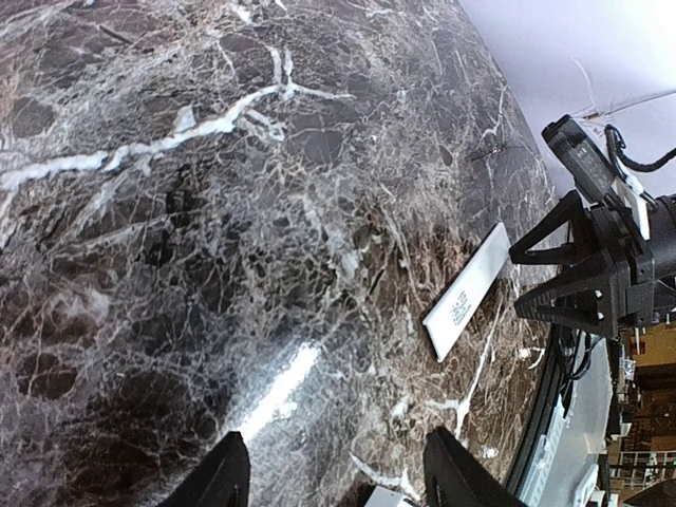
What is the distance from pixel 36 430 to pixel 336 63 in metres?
0.220

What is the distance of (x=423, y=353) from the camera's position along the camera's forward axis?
193mm

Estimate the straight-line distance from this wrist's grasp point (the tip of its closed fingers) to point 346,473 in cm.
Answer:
7.1

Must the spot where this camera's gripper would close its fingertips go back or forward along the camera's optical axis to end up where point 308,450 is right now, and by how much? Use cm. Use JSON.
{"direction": "forward", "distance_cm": 4.4}

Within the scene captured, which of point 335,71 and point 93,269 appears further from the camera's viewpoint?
point 335,71

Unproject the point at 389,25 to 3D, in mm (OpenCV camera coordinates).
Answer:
(47, -177, 240)

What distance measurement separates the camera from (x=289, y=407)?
135 millimetres

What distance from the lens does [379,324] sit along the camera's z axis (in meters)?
0.175

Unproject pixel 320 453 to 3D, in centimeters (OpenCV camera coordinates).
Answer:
(-0.4, 8.5, 13.9)

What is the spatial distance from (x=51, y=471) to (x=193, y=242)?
0.307 feet

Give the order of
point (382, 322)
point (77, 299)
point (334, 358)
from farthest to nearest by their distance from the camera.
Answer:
1. point (382, 322)
2. point (334, 358)
3. point (77, 299)

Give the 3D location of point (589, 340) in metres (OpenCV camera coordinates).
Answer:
(0.373, 0.123, 0.416)

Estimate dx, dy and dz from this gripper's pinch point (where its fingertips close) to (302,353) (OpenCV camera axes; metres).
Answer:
(-0.013, -0.014, 0.051)

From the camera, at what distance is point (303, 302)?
0.148 metres

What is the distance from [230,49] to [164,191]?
0.258ft

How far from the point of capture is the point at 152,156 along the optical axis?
0.116 meters

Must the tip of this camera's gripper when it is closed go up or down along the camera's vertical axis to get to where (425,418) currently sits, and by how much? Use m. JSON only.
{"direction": "down", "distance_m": 0.039}

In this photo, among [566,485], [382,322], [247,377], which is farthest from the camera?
[566,485]

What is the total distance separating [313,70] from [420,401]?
19.0 cm

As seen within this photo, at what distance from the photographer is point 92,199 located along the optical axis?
10.0cm

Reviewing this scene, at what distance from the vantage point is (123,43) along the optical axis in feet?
0.365

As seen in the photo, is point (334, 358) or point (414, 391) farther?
point (414, 391)

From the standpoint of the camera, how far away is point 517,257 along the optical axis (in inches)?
11.01

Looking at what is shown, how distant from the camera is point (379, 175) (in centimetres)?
19.4

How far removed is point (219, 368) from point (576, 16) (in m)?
0.582

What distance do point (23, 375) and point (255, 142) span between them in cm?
12.4
